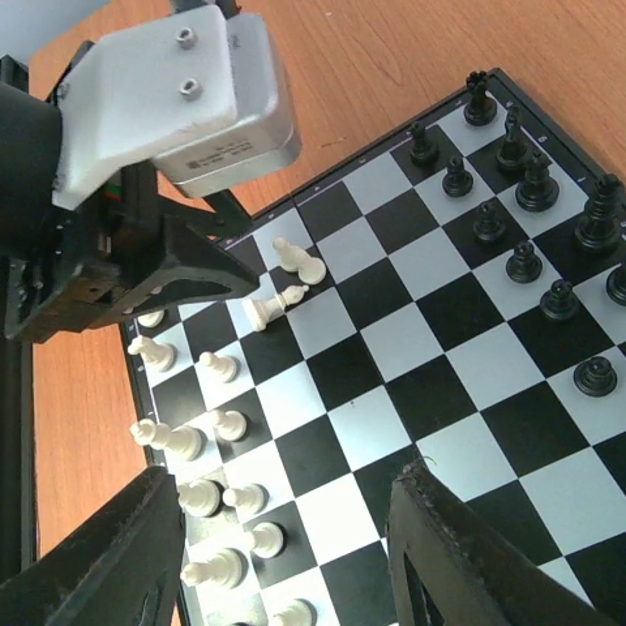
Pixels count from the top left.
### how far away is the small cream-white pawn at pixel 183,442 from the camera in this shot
27.1 centimeters from the camera.

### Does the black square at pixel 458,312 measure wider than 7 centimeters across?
no

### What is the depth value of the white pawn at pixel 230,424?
The camera is 26.6 centimeters from the white pawn at pixel 230,424.

